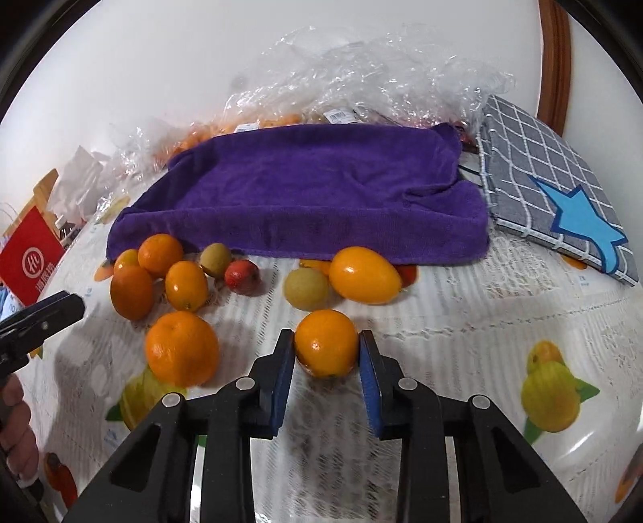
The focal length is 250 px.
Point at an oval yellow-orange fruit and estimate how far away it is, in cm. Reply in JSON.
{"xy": [360, 274], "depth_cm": 13.6}
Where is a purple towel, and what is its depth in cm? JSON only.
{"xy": [297, 191], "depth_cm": 23.2}
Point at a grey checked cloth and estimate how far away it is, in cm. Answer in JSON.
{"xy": [521, 149], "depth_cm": 22.7}
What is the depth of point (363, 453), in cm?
9.2
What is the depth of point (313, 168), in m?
0.26
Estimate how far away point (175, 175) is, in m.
0.26
